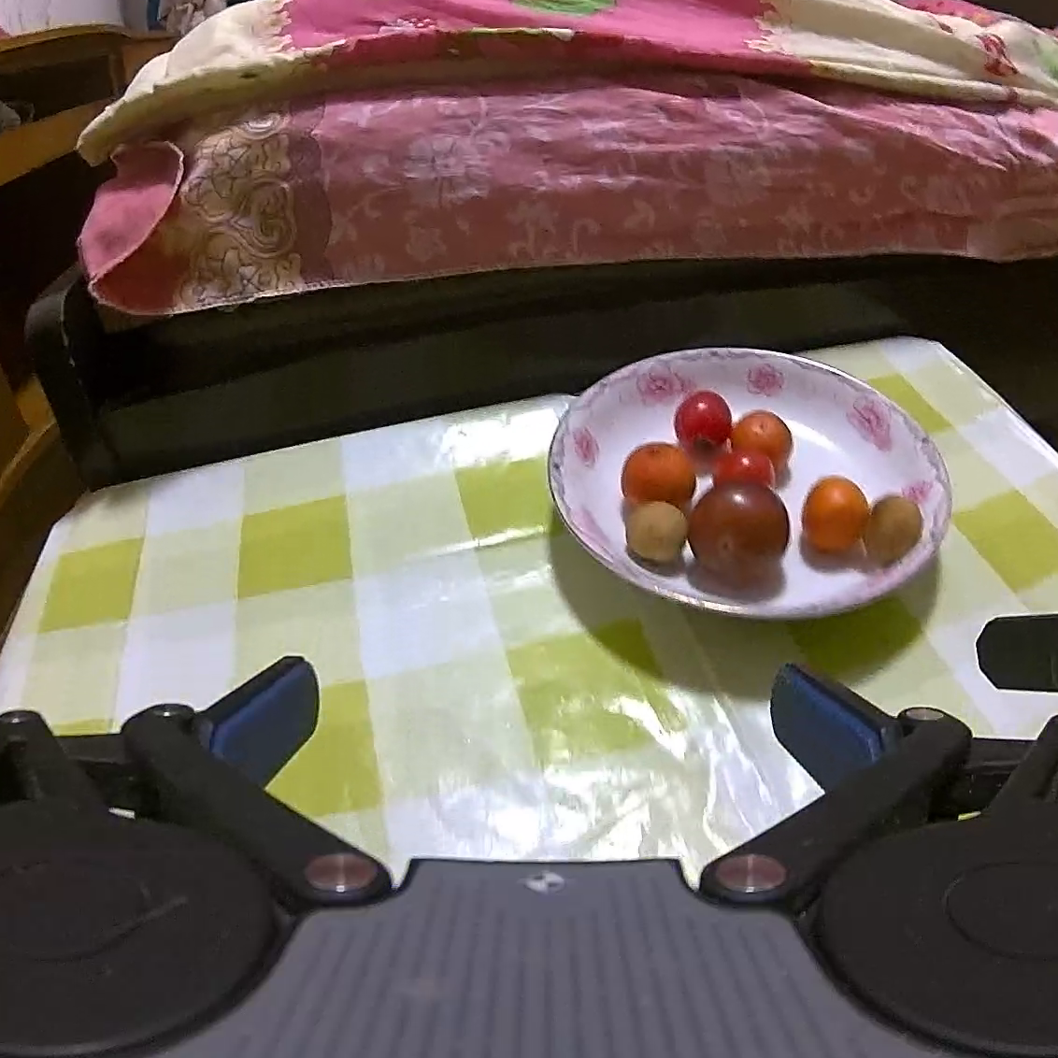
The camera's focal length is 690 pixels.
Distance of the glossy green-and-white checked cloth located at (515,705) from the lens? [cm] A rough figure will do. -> 25cm
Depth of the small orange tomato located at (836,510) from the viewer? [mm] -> 273mm
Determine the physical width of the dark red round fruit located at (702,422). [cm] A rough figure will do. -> 3cm
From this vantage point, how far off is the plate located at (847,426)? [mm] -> 335mm
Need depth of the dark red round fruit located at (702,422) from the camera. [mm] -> 328mm
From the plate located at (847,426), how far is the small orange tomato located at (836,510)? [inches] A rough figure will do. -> 3in
